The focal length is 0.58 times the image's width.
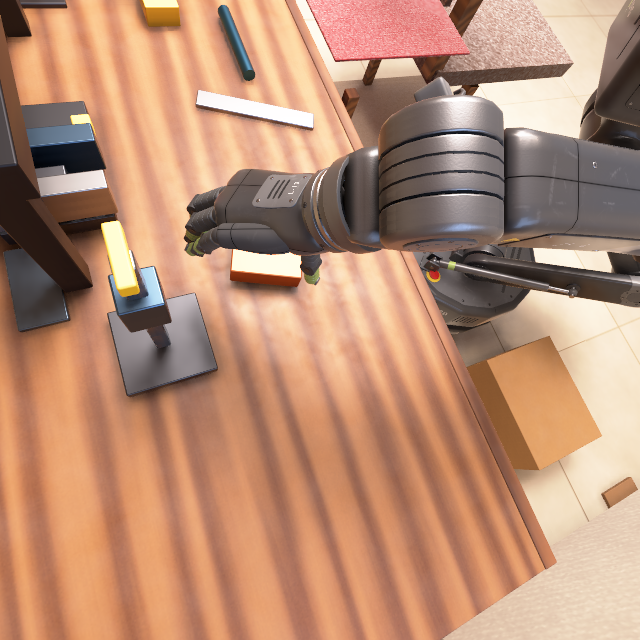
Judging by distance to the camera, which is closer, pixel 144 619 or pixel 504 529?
pixel 144 619

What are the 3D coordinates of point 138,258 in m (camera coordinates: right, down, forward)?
(-0.227, -0.077, 0.480)

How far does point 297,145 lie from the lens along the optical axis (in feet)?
1.958

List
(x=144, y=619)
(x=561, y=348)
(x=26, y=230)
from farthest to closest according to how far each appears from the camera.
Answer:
(x=561, y=348)
(x=144, y=619)
(x=26, y=230)

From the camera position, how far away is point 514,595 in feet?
3.374

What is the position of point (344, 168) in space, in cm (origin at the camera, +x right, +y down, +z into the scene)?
(1.5, -9.4, 23.8)

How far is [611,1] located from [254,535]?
3.769 metres

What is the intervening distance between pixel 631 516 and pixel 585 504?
157mm

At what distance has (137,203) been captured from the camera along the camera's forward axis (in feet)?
1.649

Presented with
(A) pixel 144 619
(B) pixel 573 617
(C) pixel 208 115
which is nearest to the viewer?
(A) pixel 144 619

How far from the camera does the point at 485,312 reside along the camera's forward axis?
3.905 feet

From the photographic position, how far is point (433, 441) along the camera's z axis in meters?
0.495

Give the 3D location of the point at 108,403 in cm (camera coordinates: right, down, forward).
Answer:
(-23.2, 9.1, 42.0)

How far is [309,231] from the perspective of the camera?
0.268m

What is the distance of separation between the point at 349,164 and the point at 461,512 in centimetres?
43.8

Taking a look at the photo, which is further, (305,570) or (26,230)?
(305,570)

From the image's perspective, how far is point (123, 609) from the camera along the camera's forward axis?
1.203 feet

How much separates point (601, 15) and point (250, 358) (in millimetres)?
3401

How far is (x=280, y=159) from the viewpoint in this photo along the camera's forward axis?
580mm

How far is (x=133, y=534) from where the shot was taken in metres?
0.388

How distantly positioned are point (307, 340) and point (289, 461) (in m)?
0.149

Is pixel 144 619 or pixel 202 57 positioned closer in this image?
pixel 144 619

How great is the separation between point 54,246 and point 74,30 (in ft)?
1.405
